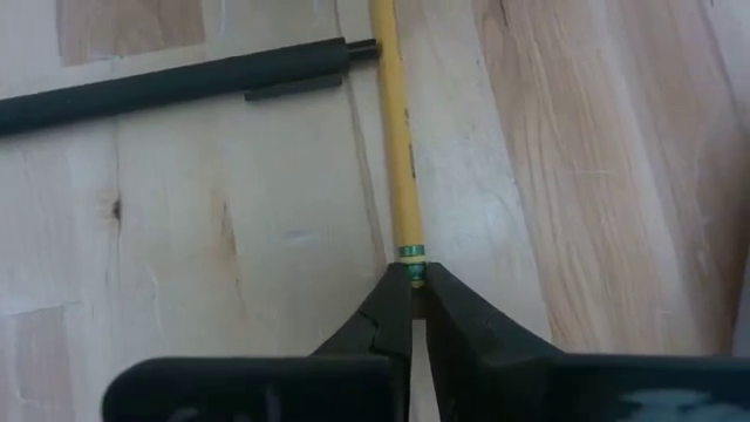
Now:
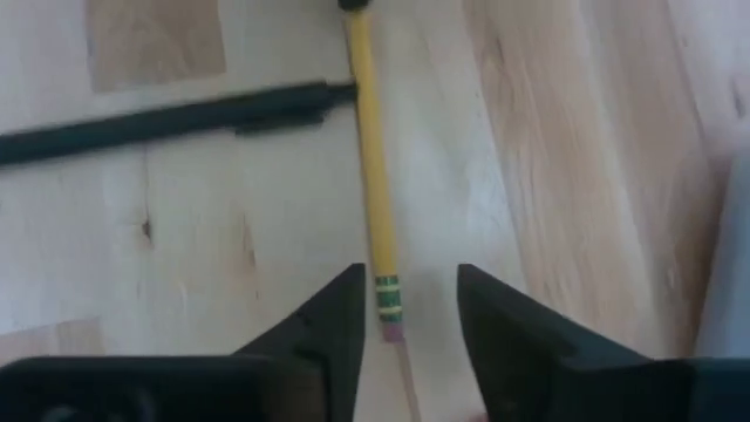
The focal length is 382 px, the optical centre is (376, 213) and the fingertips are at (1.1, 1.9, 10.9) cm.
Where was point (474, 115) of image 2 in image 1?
[474, 85]
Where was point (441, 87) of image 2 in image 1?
[442, 52]
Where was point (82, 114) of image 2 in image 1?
[48, 87]
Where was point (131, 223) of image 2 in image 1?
[99, 203]
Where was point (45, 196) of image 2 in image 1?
[5, 175]
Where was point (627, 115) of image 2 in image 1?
[648, 81]
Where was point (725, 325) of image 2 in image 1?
out of view
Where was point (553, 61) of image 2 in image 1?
[563, 23]
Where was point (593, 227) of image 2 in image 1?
[612, 206]
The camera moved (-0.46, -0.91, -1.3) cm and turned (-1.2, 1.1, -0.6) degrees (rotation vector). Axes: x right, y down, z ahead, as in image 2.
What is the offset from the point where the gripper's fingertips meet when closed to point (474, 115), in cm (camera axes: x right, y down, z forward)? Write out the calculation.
Same point in image 1: (474, 85)
Lens distortion: small
With the camera's turn undone = (474, 85) rotated by (1.2, -1.1, 0.6) degrees = (468, 78)
Shift in y = 78 − 115 = -37 px
Pixels from centre = 78 − 213 = -135 px
Depth = (focal length × move down − pixels from centre × move ahead) ÷ shift = (382 × (-0.91) − (-135) × (-1.3)) ÷ (-37) = (-347.62 − 175.5) ÷ (-37) = -523.12 ÷ (-37) = 14.1 cm
Right of the camera = (x − centre x) × depth ÷ focal length = (474 − 376) × 14.1 ÷ 382 = 3.6 cm
Down from the camera = (y − centre y) × depth ÷ focal length = (115 − 213) × 14.1 ÷ 382 = -3.6 cm
From the fingertips = (right, down, depth) − fingertips = (3.6, -3.6, 14.1) − (1.1, 1.9, 10.9) = (2.5, -5.5, 3.2) cm
Would the fingertips close on that exact spot? no
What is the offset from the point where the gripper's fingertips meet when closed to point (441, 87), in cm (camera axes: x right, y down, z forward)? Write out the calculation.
Same point in image 1: (442, 52)
Lens distortion: small
With the camera's turn undone = (442, 52) rotated by (1.2, -1.1, 0.6) degrees = (437, 44)
Shift in y = 44 − 87 = -43 px
Pixels from centre = 44 − 213 = -169 px
Depth = (focal length × move down − pixels from centre × move ahead) ÷ shift = (382 × (-0.91) − (-169) × (-1.3)) ÷ (-43) = (-347.62 − 219.7) ÷ (-43) = -567.32 ÷ (-43) = 13.2 cm
Right of the camera = (x − centre x) × depth ÷ focal length = (441 − 376) × 13.2 ÷ 382 = 2.2 cm
Down from the camera = (y − centre y) × depth ÷ focal length = (87 − 213) × 13.2 ÷ 382 = -4.4 cm
From the fingertips = (right, down, depth) − fingertips = (2.2, -4.4, 13.2) − (1.1, 1.9, 10.9) = (1.1, -6.3, 2.3) cm
Would the fingertips close on that exact spot? no
